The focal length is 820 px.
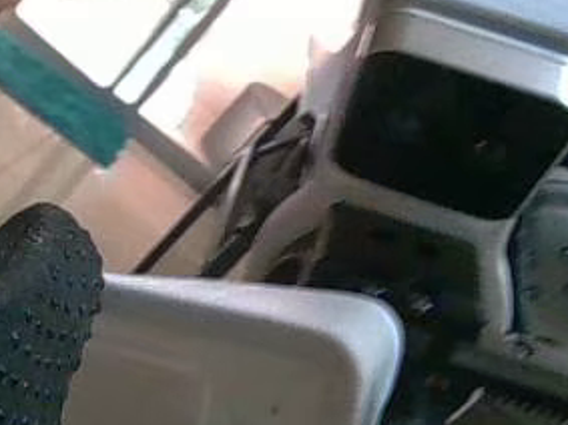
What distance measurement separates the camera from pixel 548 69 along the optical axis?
149mm

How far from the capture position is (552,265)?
24.9 cm

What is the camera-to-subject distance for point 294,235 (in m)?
0.196

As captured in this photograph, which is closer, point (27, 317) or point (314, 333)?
point (27, 317)

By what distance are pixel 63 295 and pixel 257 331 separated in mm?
29

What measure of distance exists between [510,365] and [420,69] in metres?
0.070

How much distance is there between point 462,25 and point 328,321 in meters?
0.069

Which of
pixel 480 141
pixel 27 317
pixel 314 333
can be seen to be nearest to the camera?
pixel 27 317

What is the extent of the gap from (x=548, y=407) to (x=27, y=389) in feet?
0.422

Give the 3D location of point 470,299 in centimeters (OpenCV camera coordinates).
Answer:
(4.0, 1.9, 17.7)

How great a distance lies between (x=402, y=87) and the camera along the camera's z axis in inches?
6.11

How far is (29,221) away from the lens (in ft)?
0.305

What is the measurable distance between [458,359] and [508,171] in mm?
41

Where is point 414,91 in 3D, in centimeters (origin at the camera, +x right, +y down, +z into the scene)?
(2.5, -2.3, 15.5)

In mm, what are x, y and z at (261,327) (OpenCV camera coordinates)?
(-3, 16, 110)

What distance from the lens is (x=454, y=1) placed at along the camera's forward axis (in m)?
0.152

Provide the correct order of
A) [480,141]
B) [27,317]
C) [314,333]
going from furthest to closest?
[480,141], [314,333], [27,317]

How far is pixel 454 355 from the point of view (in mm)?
174

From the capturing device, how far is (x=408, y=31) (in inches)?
5.90

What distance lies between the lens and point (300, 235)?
19.4 centimetres

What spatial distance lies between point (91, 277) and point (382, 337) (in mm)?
48

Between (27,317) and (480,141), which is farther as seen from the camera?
(480,141)
